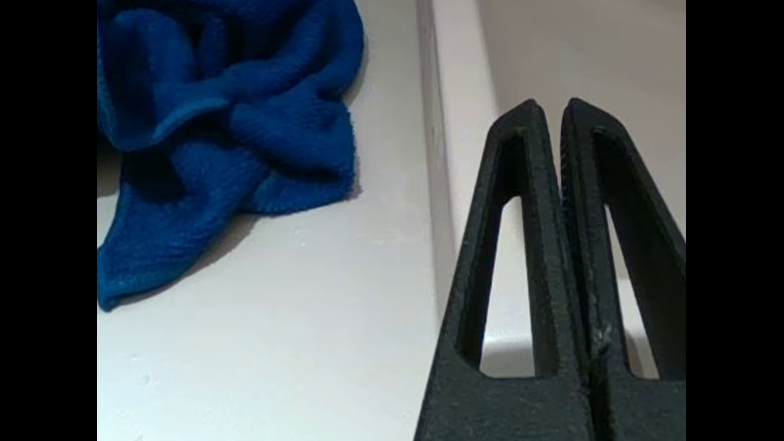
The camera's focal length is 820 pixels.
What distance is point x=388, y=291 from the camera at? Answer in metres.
approximately 0.240 m
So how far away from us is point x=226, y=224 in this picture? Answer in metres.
approximately 0.265 m
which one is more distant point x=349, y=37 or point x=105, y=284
point x=349, y=37
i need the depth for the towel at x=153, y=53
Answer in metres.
approximately 0.271 m
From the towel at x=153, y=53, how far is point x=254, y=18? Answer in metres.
approximately 0.038 m
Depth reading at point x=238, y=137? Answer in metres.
approximately 0.264 m
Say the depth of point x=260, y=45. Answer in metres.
approximately 0.296 m
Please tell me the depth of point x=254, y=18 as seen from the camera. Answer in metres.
approximately 0.289 m
